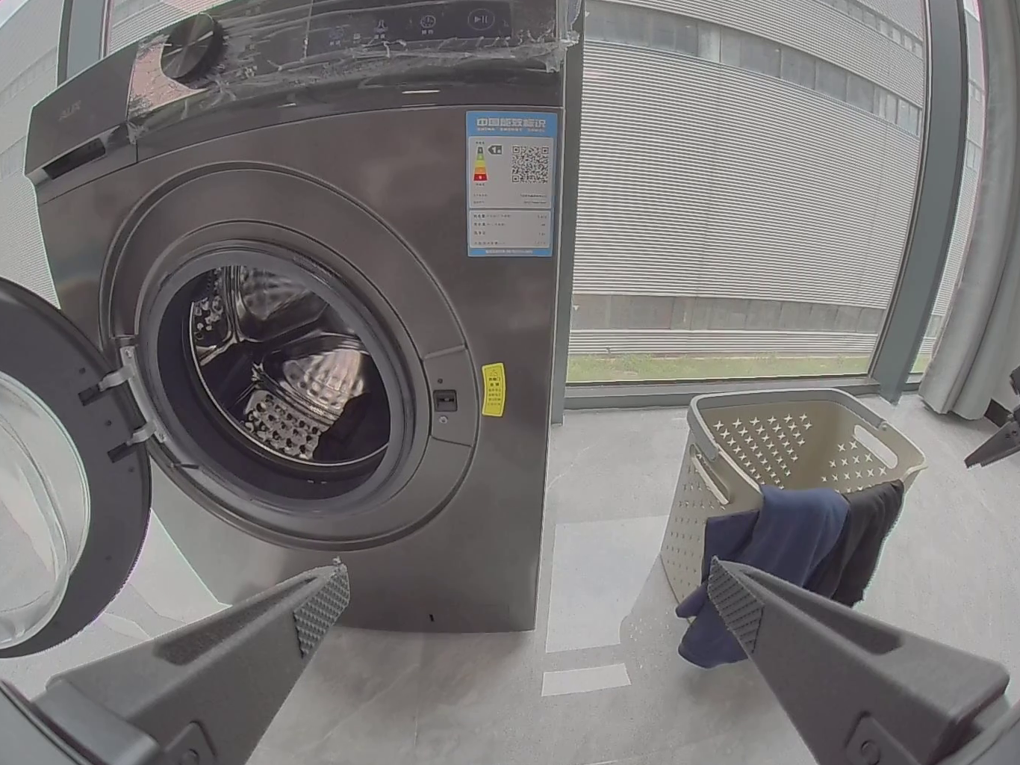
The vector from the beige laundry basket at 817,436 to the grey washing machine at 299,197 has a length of 90.6 cm.
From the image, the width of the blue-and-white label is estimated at 6.6 cm.
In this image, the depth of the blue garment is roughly 37.7 cm.
